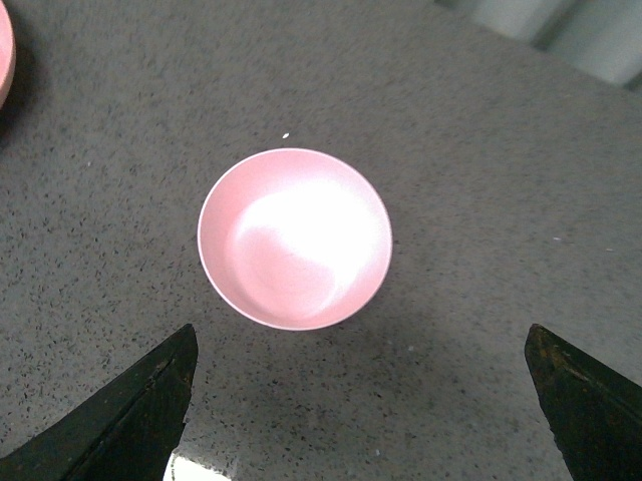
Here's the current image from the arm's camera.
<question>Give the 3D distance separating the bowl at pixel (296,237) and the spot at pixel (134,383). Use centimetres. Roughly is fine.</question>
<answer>22 centimetres</answer>
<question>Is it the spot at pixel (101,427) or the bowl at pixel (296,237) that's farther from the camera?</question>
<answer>The bowl at pixel (296,237)</answer>
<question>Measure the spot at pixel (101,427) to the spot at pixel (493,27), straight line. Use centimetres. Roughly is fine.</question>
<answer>50 centimetres</answer>
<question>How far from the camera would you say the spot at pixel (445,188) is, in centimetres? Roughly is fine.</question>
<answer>33 centimetres</answer>
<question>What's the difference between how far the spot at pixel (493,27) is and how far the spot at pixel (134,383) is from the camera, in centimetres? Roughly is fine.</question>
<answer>35 centimetres</answer>
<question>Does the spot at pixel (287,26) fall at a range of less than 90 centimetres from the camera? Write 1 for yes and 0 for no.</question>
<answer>1</answer>
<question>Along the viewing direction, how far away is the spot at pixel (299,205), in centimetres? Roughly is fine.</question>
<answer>30 centimetres</answer>
